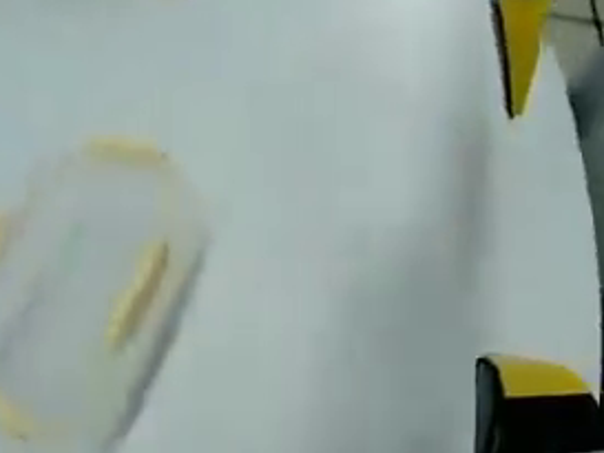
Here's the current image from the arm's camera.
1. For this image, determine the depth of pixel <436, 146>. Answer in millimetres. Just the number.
360
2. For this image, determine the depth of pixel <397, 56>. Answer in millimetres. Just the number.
425
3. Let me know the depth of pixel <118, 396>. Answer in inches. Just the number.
10.1
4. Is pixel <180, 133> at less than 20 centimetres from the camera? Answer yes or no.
no
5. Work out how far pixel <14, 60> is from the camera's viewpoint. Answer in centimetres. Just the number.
47.8
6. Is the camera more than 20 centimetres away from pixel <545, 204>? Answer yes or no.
yes
